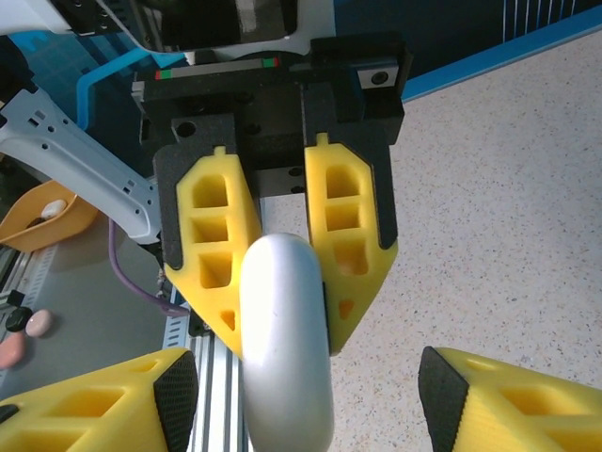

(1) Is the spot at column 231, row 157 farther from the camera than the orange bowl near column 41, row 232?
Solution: no
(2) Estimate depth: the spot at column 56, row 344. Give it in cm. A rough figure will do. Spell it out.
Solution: sixty-three centimetres
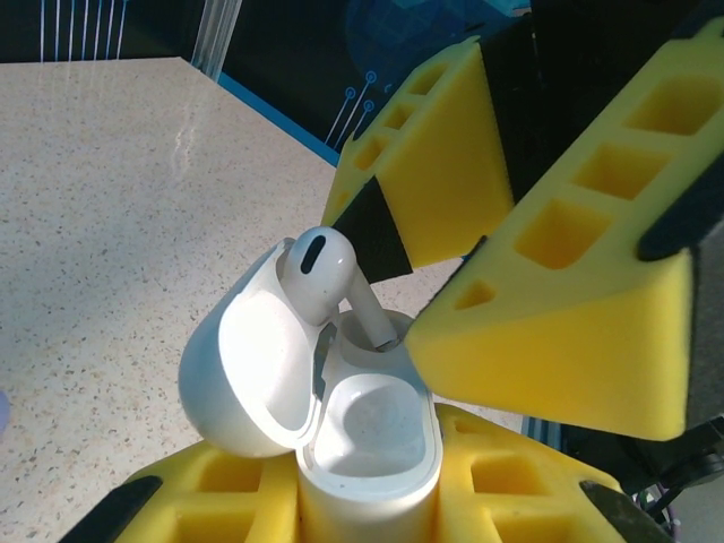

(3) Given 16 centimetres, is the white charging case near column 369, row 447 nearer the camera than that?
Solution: yes
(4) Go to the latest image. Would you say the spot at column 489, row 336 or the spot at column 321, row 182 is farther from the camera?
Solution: the spot at column 321, row 182
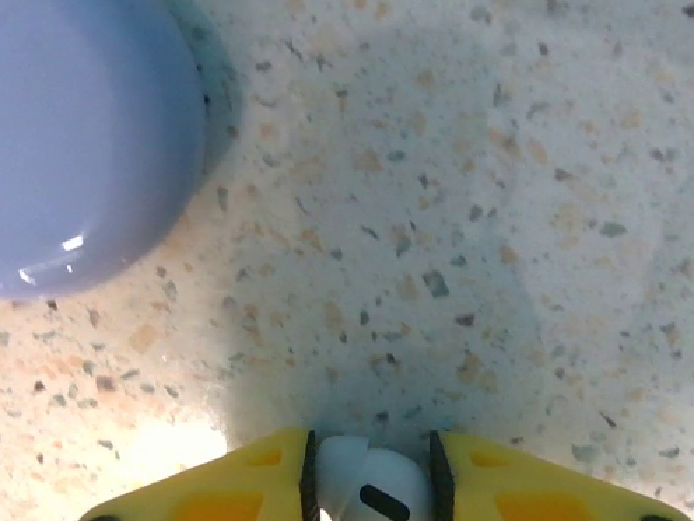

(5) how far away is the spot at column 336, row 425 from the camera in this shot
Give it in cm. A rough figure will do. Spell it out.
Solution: nine centimetres
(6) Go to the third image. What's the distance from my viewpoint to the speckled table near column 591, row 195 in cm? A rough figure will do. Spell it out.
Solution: eight centimetres
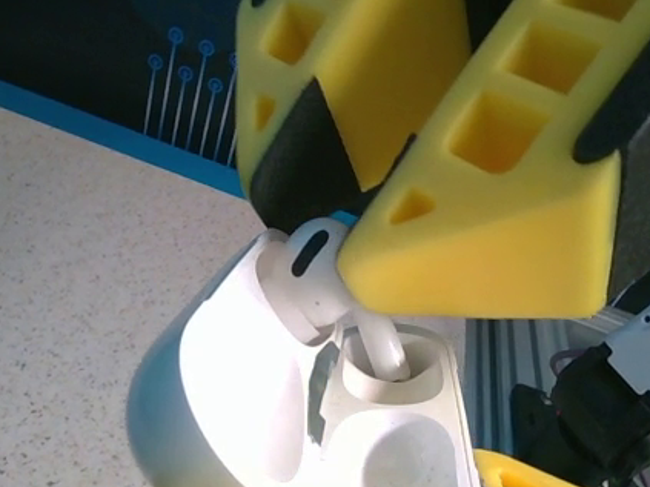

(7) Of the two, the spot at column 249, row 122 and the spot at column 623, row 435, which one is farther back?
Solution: the spot at column 623, row 435
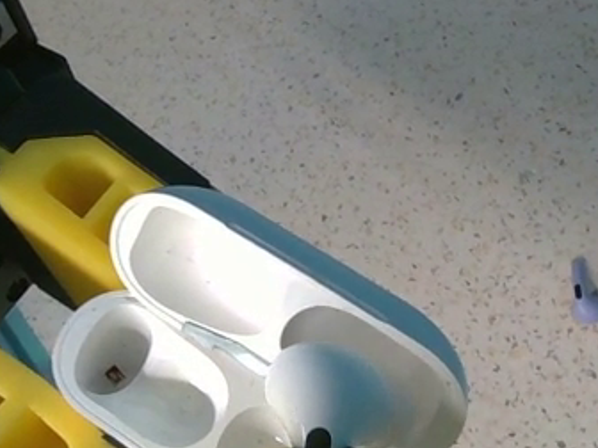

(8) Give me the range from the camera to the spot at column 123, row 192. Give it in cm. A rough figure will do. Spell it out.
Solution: thirteen centimetres
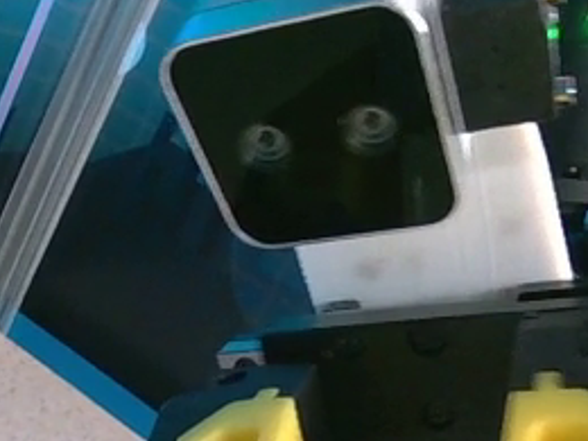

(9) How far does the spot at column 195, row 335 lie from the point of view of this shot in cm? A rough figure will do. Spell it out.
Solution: eighty-five centimetres
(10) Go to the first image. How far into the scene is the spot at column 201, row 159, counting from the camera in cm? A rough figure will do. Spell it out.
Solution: eleven centimetres
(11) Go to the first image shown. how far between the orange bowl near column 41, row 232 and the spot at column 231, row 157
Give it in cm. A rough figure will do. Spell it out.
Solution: eighty-five centimetres
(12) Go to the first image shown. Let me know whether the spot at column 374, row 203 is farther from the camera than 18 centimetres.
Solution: no
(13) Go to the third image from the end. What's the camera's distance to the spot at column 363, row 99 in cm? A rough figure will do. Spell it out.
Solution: ten centimetres
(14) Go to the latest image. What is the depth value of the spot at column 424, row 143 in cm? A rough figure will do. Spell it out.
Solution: fourteen centimetres
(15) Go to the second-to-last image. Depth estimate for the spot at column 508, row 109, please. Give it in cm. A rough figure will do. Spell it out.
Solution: thirty-nine centimetres
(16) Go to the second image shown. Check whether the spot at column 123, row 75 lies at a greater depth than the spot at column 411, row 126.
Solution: yes
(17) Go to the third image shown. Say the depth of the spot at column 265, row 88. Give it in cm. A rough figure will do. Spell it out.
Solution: eight centimetres
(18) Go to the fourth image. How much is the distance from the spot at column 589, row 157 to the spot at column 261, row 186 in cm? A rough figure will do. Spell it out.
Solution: five centimetres
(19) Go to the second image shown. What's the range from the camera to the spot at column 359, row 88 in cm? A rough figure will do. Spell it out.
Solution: seventy centimetres
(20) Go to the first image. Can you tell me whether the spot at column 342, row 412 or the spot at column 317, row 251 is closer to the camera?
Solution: the spot at column 317, row 251
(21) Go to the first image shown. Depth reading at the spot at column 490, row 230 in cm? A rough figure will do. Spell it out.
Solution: forty-six centimetres
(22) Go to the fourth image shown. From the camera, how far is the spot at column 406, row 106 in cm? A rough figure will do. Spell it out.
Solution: eleven centimetres
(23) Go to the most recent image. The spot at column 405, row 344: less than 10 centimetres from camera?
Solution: no
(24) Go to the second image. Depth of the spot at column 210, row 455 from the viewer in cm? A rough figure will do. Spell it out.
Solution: seven centimetres
